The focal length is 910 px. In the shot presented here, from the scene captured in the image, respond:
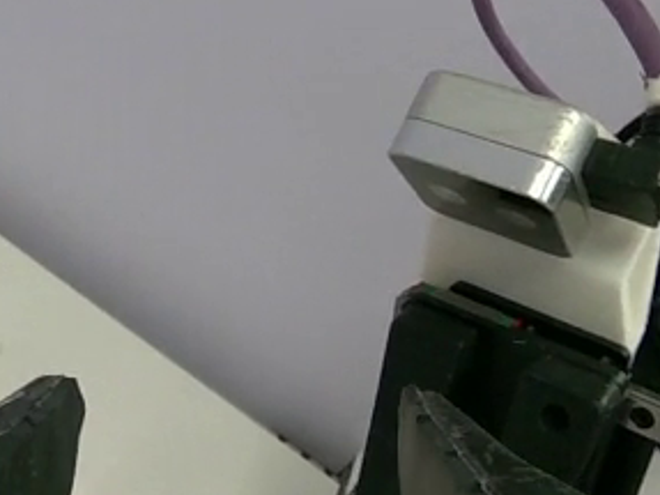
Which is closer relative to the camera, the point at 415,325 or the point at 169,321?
the point at 415,325

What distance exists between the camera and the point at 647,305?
0.232 metres

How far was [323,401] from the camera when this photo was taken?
898mm

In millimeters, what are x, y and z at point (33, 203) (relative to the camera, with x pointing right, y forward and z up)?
(-291, 873, 43)

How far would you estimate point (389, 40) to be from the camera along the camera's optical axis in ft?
2.452

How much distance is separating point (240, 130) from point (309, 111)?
66 mm

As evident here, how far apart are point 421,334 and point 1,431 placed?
13.6cm

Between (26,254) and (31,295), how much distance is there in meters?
0.091

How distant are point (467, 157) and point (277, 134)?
1.987 ft

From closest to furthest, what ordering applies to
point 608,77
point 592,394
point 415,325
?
point 592,394 → point 415,325 → point 608,77

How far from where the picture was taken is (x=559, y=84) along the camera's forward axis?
0.725 meters

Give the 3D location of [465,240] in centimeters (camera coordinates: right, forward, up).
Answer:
(3.5, 24.1, 0.2)

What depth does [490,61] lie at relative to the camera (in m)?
0.739

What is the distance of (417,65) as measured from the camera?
0.750 meters

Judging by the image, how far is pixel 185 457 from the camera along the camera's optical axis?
2.587 ft

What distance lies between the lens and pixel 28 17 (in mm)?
802

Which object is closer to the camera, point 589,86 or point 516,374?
point 516,374

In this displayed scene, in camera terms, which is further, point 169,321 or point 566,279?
point 169,321

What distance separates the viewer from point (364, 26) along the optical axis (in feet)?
2.449

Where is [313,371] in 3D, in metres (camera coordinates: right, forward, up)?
(-0.017, 0.886, -0.123)

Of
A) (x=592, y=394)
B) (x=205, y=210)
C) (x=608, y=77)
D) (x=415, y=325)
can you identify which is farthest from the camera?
(x=205, y=210)

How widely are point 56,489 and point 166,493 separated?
25.21 inches

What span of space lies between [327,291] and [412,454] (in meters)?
0.720
